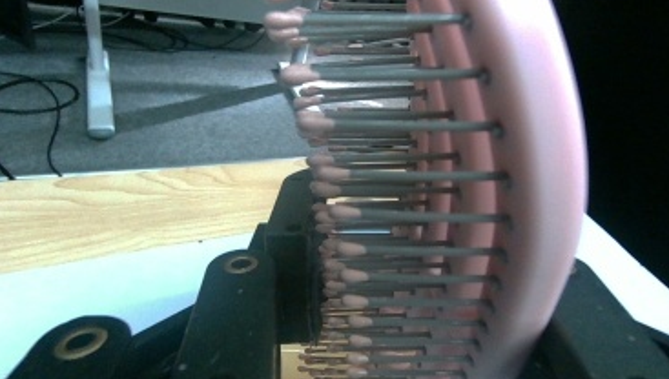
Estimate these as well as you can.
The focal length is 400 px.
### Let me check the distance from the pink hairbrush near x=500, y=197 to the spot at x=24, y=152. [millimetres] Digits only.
1341

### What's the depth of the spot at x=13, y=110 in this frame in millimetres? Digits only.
1178

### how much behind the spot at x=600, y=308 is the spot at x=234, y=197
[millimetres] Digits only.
267

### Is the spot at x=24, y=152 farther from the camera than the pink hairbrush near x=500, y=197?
yes

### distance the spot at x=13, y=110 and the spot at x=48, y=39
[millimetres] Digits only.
467

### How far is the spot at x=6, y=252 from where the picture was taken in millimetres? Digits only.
243

